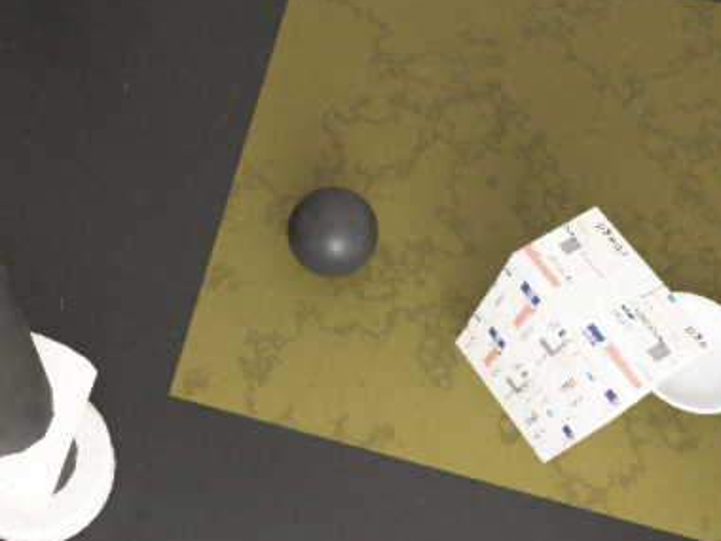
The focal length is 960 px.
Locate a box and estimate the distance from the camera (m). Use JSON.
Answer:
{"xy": [577, 333], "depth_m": 0.571}

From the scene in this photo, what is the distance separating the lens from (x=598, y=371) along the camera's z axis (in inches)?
22.54

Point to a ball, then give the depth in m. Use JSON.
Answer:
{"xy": [332, 232], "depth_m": 0.676}

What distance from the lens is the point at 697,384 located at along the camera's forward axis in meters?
0.73

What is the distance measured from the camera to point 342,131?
2.576 feet

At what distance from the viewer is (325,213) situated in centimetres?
67.8

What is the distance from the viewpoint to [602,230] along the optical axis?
598 mm

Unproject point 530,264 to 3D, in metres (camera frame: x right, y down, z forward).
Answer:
(0.096, -0.004, 0.582)

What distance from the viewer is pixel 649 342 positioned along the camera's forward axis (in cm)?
57.3

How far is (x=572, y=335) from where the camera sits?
57.7 centimetres

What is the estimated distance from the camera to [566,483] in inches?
27.30

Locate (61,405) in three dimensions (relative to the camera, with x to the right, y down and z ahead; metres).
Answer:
(-0.164, 0.075, 0.519)
